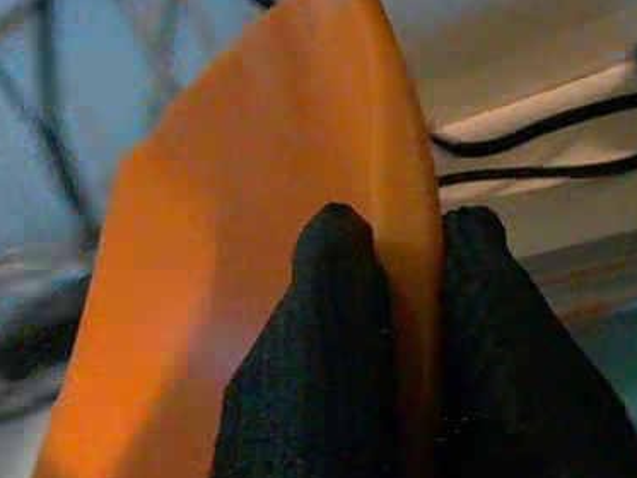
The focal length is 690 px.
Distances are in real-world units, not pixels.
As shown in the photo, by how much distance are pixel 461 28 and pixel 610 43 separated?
2.49 inches

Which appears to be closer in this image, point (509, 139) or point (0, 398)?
point (509, 139)

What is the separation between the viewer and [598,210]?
0.938 feet

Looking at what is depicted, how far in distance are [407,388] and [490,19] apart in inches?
9.83

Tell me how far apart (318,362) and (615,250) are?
0.231 meters

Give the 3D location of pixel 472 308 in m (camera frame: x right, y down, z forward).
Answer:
(0.016, 0.007, 0.072)

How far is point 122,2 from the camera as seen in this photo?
33.1 cm

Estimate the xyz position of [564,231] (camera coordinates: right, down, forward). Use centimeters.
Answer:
(10.5, -0.3, 28.8)

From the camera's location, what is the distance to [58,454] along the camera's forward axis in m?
0.207

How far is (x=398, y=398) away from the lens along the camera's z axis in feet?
0.240

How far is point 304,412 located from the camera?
0.202 feet

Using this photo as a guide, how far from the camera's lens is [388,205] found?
86 mm

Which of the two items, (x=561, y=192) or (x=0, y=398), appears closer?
(x=561, y=192)

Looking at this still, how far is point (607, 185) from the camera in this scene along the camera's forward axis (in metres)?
0.293

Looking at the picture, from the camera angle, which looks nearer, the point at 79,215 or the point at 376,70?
the point at 376,70

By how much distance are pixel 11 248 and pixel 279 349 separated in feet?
1.693

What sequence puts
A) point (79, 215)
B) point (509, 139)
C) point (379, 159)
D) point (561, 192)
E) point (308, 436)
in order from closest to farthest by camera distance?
point (308, 436) → point (379, 159) → point (509, 139) → point (561, 192) → point (79, 215)

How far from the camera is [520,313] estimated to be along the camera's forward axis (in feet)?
0.230

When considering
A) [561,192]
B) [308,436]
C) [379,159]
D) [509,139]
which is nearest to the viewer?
[308,436]

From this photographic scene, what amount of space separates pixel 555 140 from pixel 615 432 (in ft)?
0.863

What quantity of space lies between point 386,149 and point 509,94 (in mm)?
237

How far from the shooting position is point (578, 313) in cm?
26.0

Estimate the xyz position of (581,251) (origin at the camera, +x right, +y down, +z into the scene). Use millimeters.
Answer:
(107, 6, 274)
